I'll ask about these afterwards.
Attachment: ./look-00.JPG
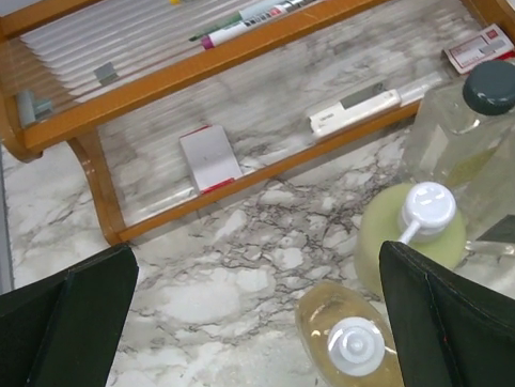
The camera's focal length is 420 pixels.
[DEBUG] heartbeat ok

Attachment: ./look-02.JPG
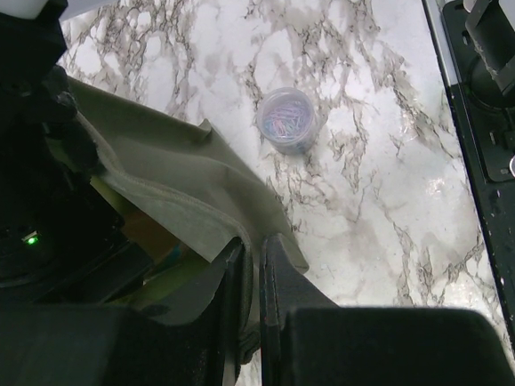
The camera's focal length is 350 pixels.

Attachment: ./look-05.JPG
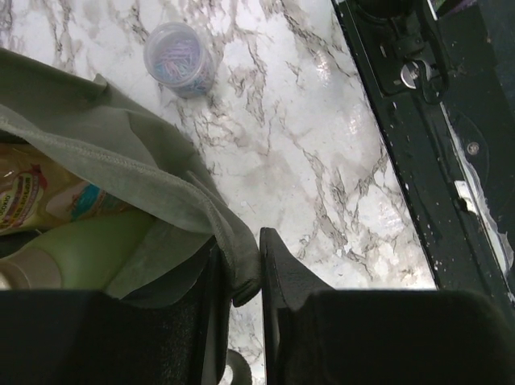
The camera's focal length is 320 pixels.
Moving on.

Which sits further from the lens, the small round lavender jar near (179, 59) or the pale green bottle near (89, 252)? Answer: The small round lavender jar.
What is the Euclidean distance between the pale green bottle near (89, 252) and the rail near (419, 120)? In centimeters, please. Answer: 33.8 cm.
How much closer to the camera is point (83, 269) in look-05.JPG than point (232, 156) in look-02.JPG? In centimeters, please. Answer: 17.5 cm.
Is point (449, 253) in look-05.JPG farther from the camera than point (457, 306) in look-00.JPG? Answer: Yes.
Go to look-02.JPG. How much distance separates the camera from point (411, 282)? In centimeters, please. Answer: 35.3 cm.
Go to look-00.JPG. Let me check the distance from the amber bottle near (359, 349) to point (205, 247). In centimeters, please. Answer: 25.6 cm.
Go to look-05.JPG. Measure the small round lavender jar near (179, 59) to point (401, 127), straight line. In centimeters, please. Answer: 23.7 cm.
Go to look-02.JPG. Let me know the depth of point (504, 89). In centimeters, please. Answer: 25.7 cm.
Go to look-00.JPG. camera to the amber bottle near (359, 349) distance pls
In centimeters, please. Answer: 20.8 cm.
